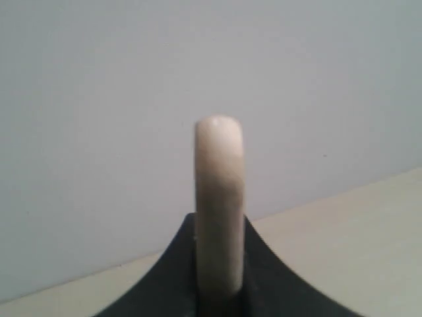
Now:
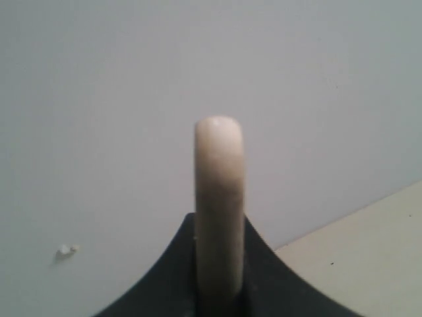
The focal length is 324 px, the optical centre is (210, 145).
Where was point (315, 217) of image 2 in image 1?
[162, 242]
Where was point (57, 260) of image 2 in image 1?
out of view
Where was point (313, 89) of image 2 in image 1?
[174, 128]
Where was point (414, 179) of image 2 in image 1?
[264, 216]
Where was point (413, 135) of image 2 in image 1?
[269, 180]
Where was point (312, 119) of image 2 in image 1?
[169, 156]
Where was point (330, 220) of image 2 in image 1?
hidden
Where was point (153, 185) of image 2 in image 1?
out of view
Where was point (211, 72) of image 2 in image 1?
[49, 94]
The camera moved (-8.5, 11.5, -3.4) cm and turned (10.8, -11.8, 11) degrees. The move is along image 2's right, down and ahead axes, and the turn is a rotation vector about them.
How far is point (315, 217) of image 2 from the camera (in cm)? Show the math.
Match in image 1: (162, 242)
Lens distortion: small
With the camera's turn undone = (162, 242) rotated by (-10.8, 11.8, -11) degrees = (255, 314)
Shift in y = 314 - 217 = 97 px
Pixels from centre = 314 - 145 = 169 px
Depth = (focal length * move down - pixels from centre * move ahead) / shift = (324 * 11.5 - 169 * (-3.4)) / 97 = (3726 - (-574.6)) / 97 = 4300.6 / 97 = 44.3 cm
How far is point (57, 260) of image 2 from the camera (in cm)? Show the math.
Match in image 1: out of view, so can't triangulate
Depth by eye: about 38.6 cm
